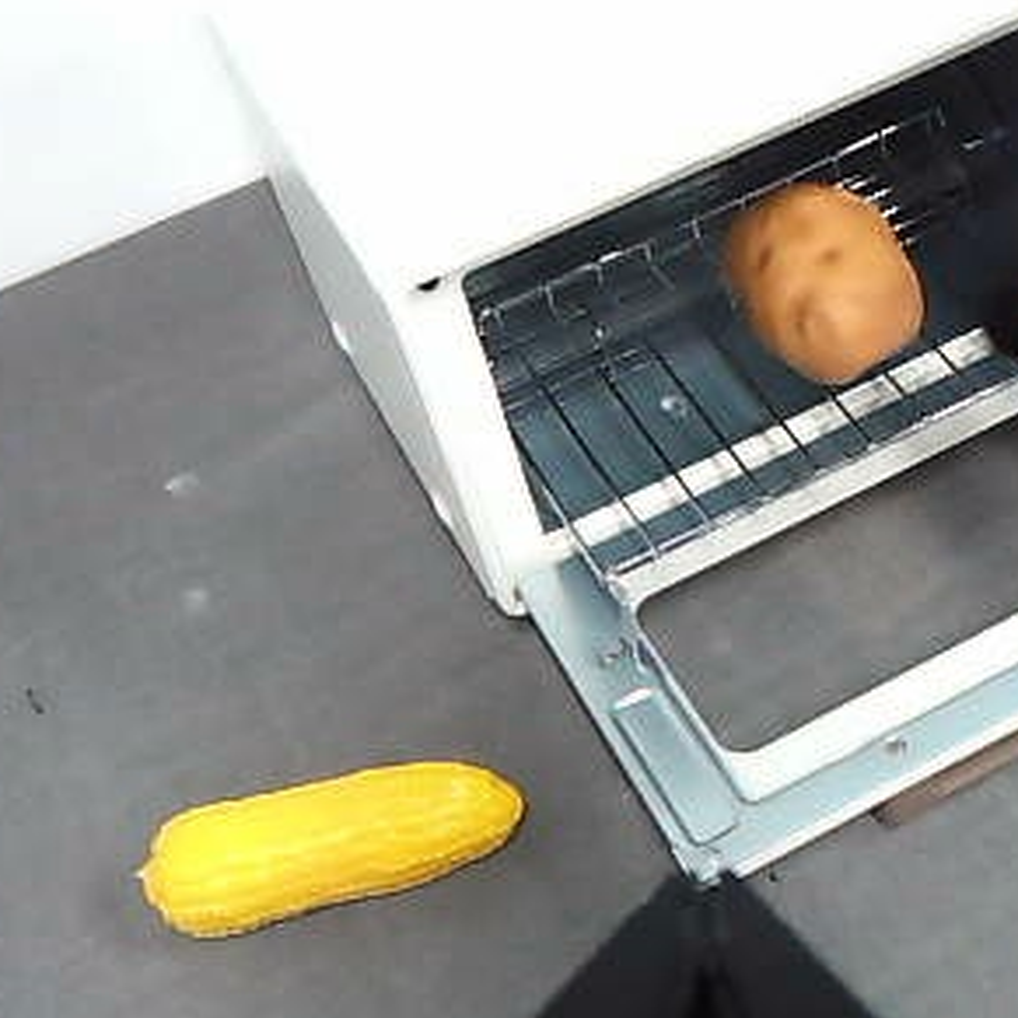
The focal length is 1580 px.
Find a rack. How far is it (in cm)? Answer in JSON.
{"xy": [655, 418], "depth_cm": 67.7}
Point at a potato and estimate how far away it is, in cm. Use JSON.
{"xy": [827, 285], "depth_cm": 57.5}
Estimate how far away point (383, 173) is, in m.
0.513
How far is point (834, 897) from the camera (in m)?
0.568
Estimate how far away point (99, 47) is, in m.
0.777
